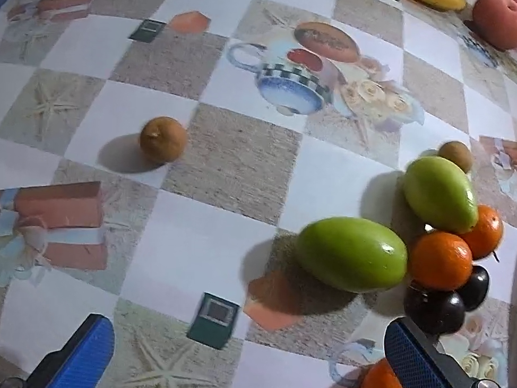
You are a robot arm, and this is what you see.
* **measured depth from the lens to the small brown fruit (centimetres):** 16
